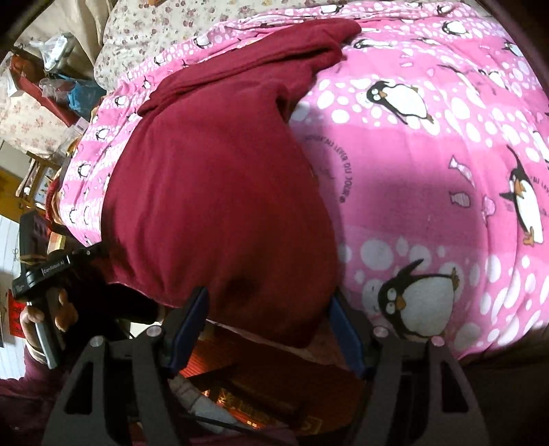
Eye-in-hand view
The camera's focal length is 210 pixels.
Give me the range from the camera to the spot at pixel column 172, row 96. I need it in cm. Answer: ~28.0 cm.
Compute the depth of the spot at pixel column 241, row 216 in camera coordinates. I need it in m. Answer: ~0.137 m.
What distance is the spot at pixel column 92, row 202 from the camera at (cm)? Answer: ~34.2 cm.
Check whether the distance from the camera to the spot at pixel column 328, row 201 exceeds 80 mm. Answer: Yes.
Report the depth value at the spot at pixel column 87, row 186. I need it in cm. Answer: ~42.4 cm.
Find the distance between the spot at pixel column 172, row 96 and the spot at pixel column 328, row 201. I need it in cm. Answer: ~33.5 cm.
